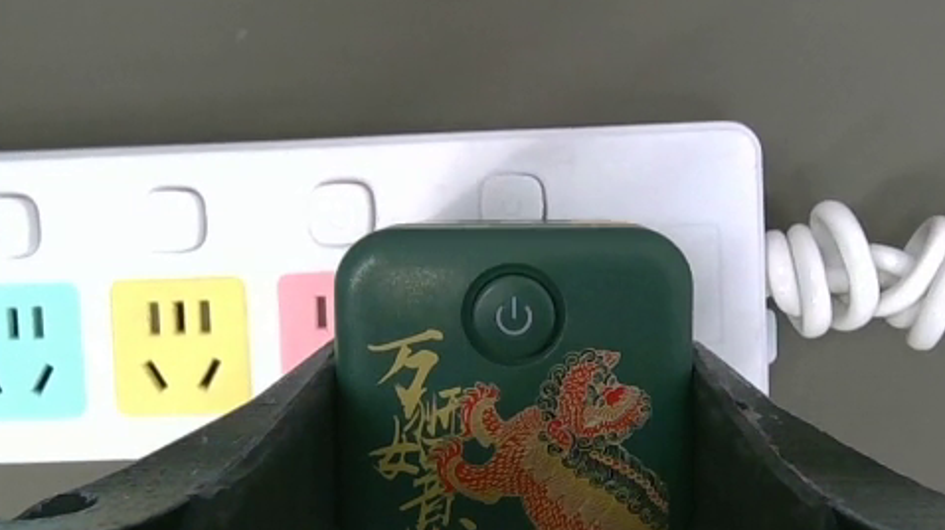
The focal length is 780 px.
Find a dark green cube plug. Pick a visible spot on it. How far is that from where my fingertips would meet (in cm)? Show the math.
Where the fingertips would meet: pixel (520, 359), depth ≈ 14.9 cm
Dark green cube plug: pixel (515, 356), depth ≈ 11.9 cm
Forward = object depth - fingertip depth = 11.9 - 14.9 = -3.0 cm
Right of the fingertips ≈ 0.0 cm
Down from the fingertips ≈ -0.4 cm
Straight-line distance = √(forward² + right² + down²) = √((-3.0)² + 0.0² + (-0.4)²) = 3.0 cm
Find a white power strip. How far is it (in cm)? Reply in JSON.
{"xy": [107, 297], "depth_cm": 18.8}
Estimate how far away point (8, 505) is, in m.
0.221
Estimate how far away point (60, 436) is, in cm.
18.9
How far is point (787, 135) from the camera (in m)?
0.214
